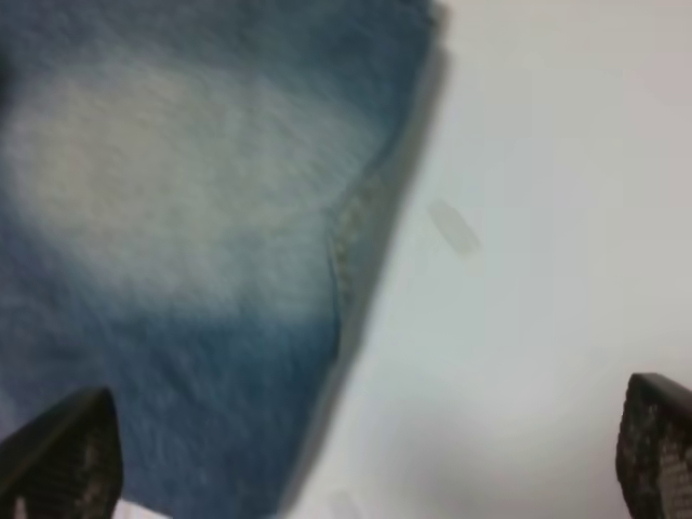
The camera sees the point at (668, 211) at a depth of 0.30 metres.
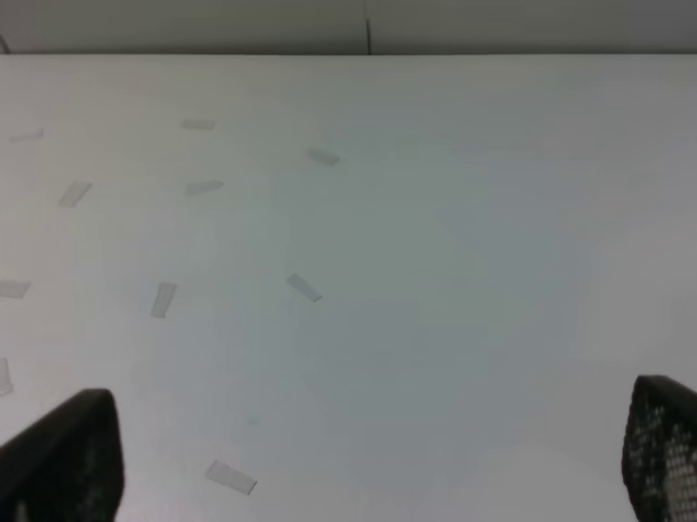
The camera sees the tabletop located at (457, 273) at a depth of 0.47 metres.
